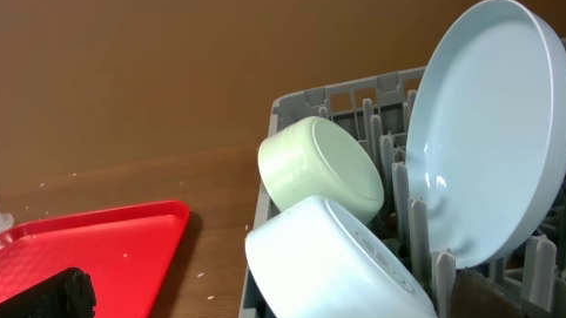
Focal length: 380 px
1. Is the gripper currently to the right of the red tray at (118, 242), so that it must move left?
yes
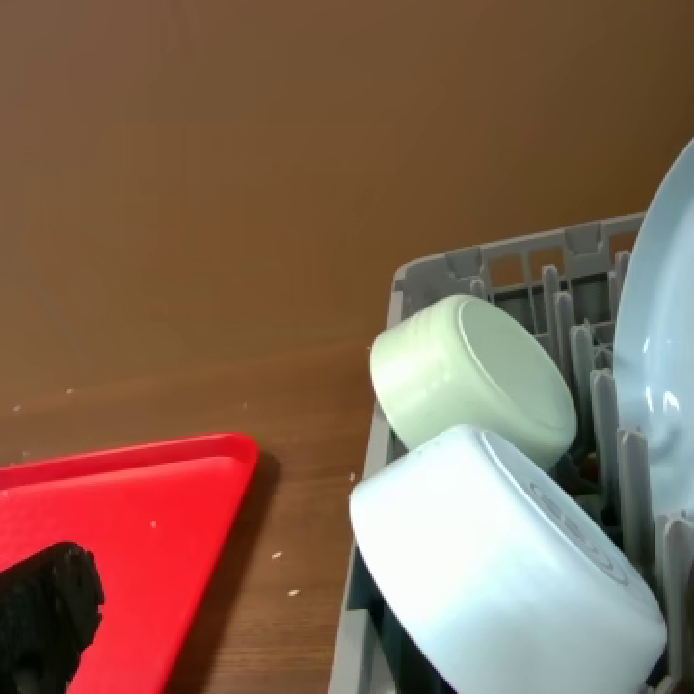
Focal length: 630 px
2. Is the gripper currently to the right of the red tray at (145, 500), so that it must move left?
yes
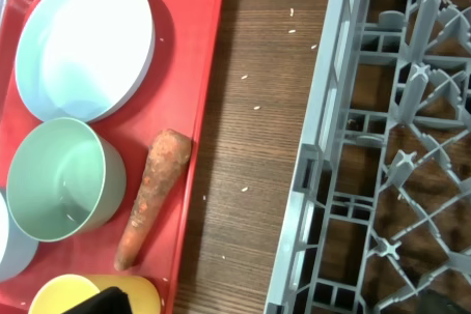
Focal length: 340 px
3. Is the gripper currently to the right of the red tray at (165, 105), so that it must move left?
yes
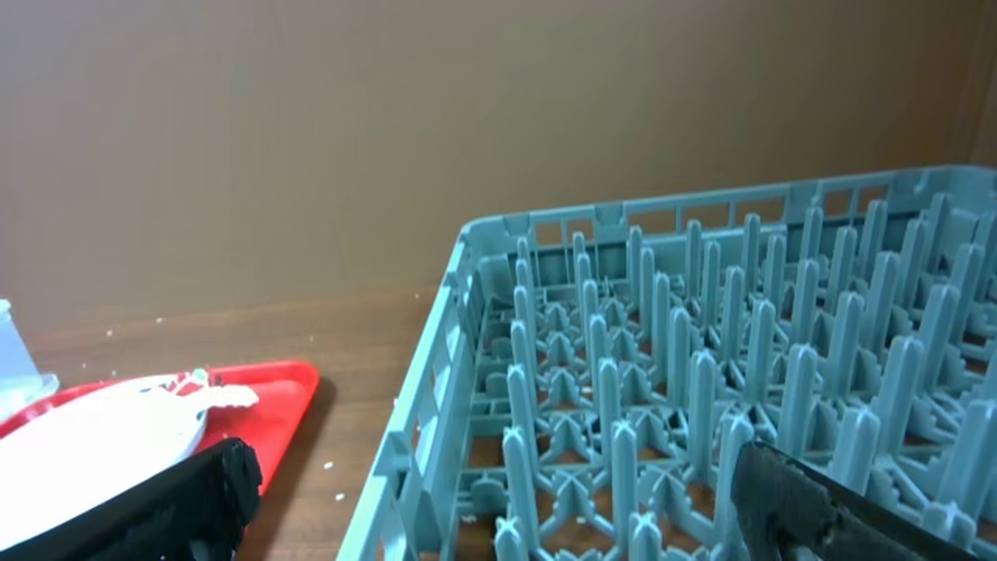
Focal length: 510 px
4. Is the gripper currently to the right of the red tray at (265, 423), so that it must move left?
yes
